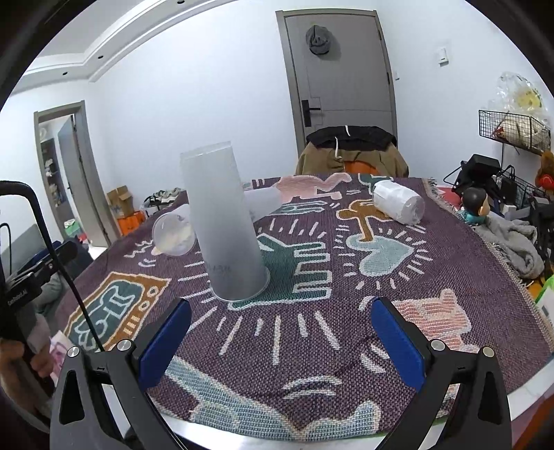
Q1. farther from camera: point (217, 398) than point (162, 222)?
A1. no

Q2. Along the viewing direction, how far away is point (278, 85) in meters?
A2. 1.44 m

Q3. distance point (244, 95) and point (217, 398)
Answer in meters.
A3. 1.95 m

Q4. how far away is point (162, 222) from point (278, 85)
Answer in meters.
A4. 1.66 m

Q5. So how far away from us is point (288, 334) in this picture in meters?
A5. 0.21 m

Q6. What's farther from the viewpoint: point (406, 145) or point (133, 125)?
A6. point (133, 125)

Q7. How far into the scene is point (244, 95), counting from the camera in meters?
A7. 1.51 m

